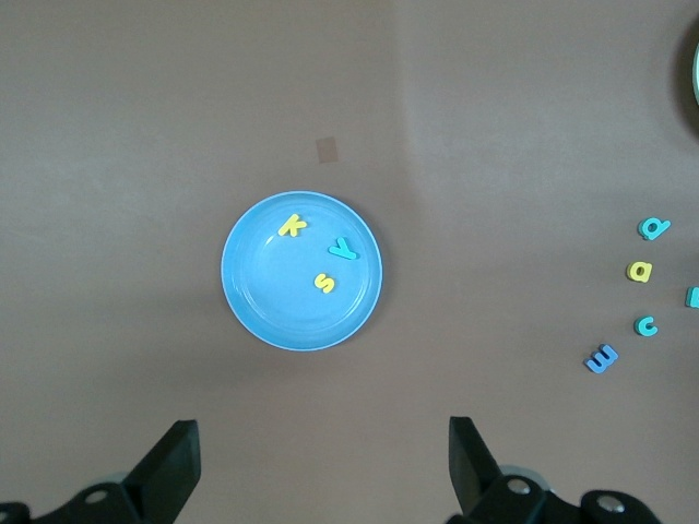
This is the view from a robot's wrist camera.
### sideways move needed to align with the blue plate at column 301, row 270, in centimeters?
Left: 5.5cm

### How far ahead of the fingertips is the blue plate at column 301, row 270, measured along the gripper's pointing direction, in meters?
Roughly 0.375m

